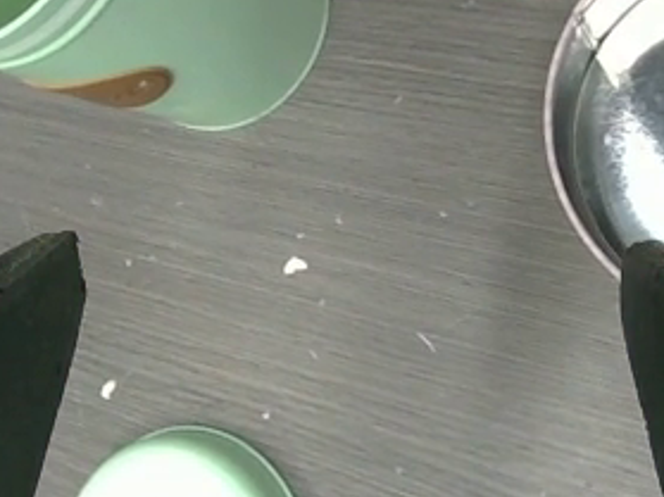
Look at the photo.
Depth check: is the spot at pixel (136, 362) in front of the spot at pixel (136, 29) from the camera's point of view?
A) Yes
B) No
B
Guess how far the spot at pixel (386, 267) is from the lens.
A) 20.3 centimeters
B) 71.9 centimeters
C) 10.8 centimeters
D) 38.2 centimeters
D
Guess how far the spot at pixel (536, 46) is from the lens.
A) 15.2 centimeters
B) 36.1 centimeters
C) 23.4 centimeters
B
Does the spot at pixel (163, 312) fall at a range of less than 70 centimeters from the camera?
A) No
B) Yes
B
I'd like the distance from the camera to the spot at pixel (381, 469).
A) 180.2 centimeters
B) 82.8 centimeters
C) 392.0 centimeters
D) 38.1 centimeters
D
